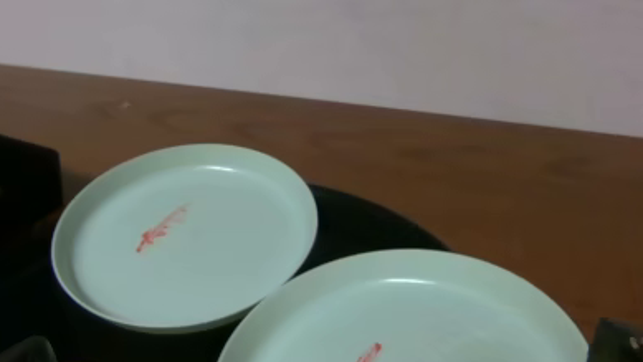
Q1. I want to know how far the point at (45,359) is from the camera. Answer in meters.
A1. approx. 0.09 m

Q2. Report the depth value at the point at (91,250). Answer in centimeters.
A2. approx. 38 cm

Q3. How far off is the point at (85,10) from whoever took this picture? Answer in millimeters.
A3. approx. 719 mm

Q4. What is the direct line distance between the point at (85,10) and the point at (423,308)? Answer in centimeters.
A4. approx. 63 cm

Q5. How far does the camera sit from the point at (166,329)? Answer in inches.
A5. approx. 12 in

